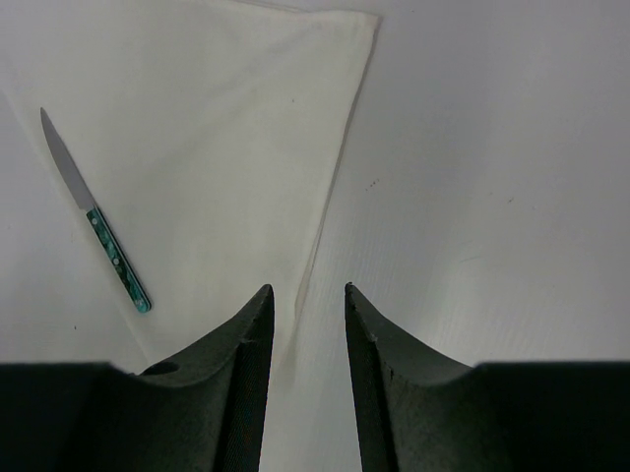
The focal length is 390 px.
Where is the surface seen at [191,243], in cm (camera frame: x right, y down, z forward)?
(-11.5, 0.6, 36.2)

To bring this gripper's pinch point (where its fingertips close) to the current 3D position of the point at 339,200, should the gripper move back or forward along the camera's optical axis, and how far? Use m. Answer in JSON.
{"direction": "forward", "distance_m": 0.177}

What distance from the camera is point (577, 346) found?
0.958 ft

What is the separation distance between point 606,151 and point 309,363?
28.7 centimetres

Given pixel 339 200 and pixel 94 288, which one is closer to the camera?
pixel 339 200

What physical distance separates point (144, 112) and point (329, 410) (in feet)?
1.068

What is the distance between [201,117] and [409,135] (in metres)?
0.185

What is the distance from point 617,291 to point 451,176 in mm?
148

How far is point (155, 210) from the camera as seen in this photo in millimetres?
369

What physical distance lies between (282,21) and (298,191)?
0.474 feet

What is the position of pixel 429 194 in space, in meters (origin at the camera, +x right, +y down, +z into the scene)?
(0.093, -0.034, 0.308)

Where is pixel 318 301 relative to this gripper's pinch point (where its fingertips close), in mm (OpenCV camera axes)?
(7, 36, 189)

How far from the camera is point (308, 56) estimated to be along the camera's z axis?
12.63 inches

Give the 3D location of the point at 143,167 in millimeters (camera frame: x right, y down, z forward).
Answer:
(-163, -67, 367)

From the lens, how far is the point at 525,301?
0.298 m

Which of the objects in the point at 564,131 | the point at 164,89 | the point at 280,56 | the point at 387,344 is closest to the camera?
the point at 387,344

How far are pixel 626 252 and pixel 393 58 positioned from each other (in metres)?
0.228

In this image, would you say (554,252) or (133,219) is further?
(133,219)

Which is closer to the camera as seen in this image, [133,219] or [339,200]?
[339,200]

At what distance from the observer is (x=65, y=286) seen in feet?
1.323

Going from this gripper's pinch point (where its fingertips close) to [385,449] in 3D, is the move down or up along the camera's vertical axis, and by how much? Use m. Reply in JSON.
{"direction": "down", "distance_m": 0.018}

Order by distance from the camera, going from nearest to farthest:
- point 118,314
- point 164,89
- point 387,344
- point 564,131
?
point 387,344, point 564,131, point 164,89, point 118,314

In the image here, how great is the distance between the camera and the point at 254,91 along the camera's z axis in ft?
1.098

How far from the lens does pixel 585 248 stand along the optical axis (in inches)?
11.22

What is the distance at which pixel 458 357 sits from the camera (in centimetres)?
31.4

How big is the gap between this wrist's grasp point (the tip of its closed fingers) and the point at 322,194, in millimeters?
188

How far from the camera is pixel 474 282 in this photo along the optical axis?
305mm
